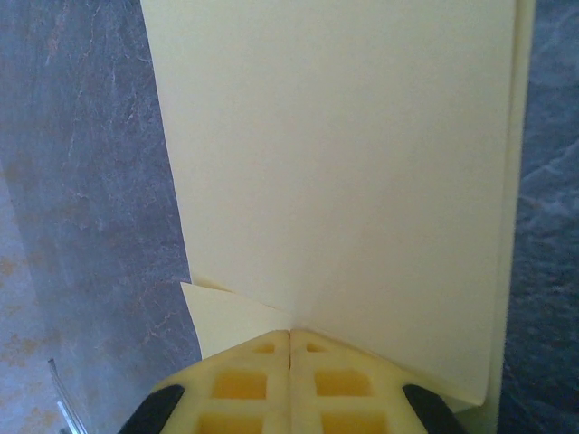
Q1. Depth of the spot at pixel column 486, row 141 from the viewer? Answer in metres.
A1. 0.051 metres.

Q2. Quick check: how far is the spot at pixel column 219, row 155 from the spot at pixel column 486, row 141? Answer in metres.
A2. 0.069 metres.

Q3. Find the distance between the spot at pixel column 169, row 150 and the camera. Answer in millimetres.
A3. 121 millimetres.

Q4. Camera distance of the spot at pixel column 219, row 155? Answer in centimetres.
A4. 10.0 centimetres.

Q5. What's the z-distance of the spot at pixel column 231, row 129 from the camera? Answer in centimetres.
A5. 9.3 centimetres.

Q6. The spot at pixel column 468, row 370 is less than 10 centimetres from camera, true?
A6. Yes.

